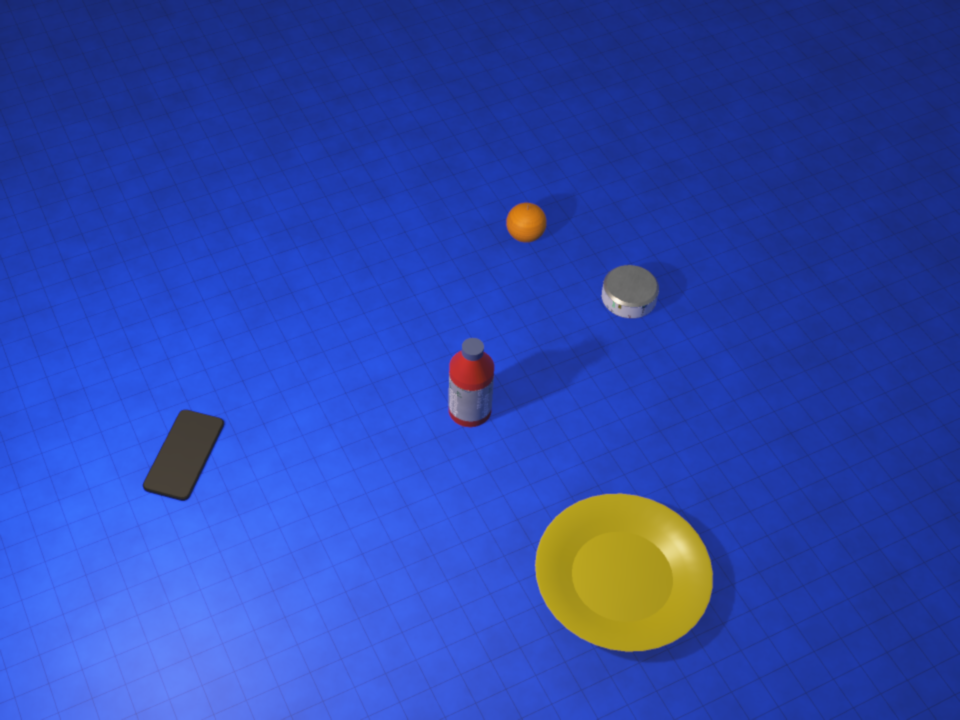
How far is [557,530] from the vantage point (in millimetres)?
1796

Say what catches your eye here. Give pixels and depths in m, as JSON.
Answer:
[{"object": "bottle", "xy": [471, 384], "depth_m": 1.834}, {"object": "plate", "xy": [624, 572], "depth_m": 1.776}]

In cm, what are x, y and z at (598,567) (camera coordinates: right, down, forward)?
(15.7, 27.5, 177.9)

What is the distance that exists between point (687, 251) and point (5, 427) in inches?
41.89

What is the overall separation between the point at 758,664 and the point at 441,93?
114.8cm

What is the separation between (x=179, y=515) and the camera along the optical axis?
1811 millimetres

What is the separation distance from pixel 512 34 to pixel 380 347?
76.3 cm

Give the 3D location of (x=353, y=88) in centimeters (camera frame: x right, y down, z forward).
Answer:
(-22.1, -47.5, 234.8)

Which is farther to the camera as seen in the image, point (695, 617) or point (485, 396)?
point (485, 396)

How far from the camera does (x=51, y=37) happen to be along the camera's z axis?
240.4 cm

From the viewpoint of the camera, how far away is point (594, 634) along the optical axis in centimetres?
170.5

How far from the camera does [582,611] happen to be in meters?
1.734

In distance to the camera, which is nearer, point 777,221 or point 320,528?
point 320,528

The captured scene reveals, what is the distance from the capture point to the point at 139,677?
65.63 inches

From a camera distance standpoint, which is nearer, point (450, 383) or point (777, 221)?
point (450, 383)

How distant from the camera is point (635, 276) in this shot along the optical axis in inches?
80.89

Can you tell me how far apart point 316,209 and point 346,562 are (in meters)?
0.650

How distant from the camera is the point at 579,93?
236.0 centimetres
